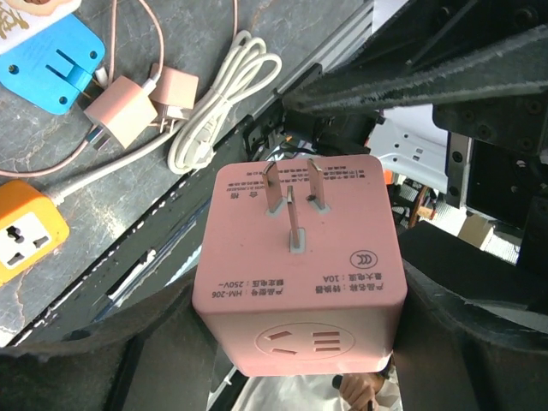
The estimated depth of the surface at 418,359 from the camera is 9.1 cm.
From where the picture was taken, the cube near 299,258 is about 10.8 cm away.
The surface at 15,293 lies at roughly 33.0 cm from the camera.
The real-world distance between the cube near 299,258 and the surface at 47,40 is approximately 24.4 cm.
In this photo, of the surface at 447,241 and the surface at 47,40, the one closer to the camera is the surface at 447,241.
